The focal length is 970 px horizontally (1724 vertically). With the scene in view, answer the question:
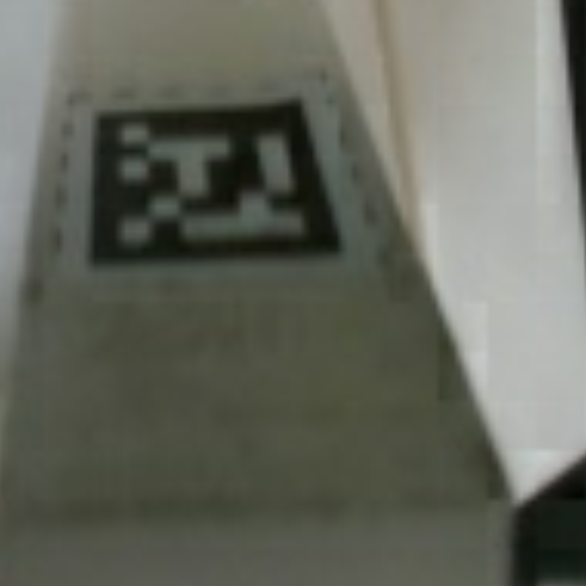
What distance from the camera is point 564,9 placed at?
15.7 centimetres

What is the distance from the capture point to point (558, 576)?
0.186m

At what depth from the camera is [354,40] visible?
0.394ft

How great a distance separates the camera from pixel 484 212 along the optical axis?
0.130 metres

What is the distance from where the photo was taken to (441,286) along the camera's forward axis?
0.132 m

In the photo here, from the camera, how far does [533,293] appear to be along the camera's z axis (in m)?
0.135

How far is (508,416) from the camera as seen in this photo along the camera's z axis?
0.459 ft

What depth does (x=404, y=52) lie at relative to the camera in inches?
4.79
